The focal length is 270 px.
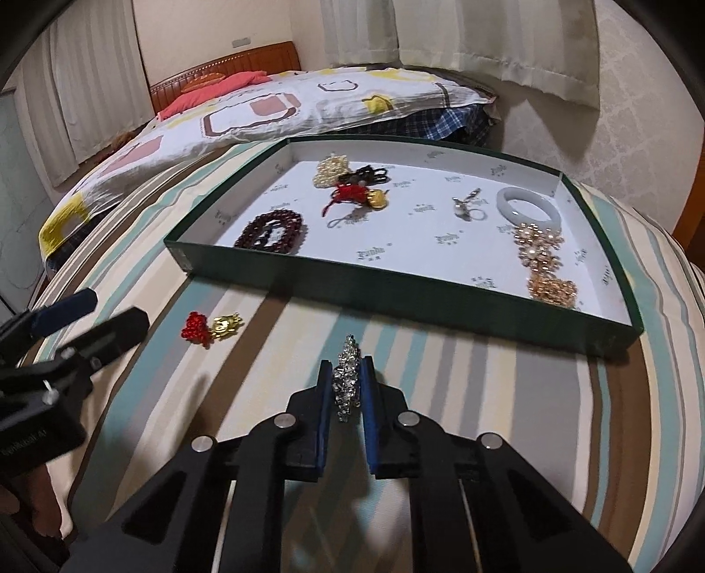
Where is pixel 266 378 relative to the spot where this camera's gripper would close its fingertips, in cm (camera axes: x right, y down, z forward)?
(-4.1, 0.3, 0.2)

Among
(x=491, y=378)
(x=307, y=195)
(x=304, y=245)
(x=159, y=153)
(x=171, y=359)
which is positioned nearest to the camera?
(x=491, y=378)

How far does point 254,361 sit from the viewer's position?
139mm

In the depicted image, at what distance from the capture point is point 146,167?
1.414 ft

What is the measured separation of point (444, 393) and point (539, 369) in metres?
0.059

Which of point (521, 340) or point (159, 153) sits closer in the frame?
point (521, 340)

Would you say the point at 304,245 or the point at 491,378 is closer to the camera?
the point at 491,378

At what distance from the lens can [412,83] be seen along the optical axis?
61.0 centimetres

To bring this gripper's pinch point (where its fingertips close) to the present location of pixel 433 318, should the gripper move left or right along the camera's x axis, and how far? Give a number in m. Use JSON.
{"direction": "right", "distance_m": 0.045}

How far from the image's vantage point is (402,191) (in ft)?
0.757

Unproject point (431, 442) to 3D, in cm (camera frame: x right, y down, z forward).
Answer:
(2.4, 3.8, 6.4)

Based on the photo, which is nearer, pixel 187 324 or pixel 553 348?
pixel 553 348

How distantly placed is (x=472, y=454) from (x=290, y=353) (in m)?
0.103

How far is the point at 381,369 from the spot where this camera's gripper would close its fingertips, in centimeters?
1.7

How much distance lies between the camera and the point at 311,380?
12.9 cm

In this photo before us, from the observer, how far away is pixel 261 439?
6.6 cm

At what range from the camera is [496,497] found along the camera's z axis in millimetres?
43

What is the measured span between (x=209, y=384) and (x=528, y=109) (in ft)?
3.314

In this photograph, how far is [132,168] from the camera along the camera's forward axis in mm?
416

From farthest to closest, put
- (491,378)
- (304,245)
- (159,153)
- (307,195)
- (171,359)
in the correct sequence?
(159,153) → (307,195) → (304,245) → (171,359) → (491,378)

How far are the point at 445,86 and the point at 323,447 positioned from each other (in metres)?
0.945

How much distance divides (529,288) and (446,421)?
10.6 cm

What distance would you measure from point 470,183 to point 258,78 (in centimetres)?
207.2

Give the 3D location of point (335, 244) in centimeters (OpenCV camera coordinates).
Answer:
(-0.7, -4.1, 19.0)

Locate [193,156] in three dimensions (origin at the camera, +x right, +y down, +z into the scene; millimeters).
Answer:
(-334, -322, 467)

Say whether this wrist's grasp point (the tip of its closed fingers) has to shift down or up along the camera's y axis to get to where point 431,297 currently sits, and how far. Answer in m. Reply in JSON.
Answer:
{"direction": "up", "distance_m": 0.038}

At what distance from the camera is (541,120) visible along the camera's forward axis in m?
0.516
